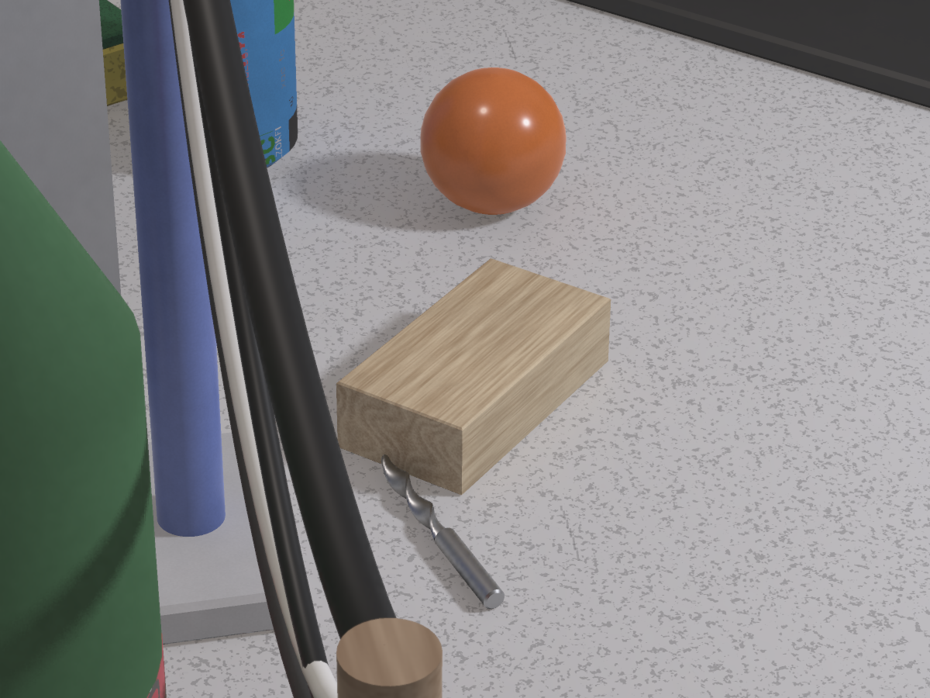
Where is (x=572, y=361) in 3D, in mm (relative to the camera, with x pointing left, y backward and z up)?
(-37, -915, -4)

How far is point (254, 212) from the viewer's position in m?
0.565

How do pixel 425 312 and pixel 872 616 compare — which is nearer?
pixel 872 616

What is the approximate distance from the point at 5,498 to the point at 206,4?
0.160 m

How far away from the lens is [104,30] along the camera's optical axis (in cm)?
108.7

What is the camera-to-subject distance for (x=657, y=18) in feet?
3.816

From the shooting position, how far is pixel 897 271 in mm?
996

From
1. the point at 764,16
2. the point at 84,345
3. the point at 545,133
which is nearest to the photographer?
the point at 84,345

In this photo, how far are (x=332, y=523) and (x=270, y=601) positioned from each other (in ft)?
0.394

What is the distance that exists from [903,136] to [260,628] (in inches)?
16.00

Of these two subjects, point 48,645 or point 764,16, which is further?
point 764,16

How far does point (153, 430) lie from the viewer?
2.666 feet

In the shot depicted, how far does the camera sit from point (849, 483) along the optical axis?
0.881 meters

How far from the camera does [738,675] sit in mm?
798

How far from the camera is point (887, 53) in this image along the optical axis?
1.121 metres

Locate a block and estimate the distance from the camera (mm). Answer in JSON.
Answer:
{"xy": [473, 374], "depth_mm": 885}

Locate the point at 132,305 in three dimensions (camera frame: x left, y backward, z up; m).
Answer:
(0.123, -0.971, 0.016)

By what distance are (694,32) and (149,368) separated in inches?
16.97
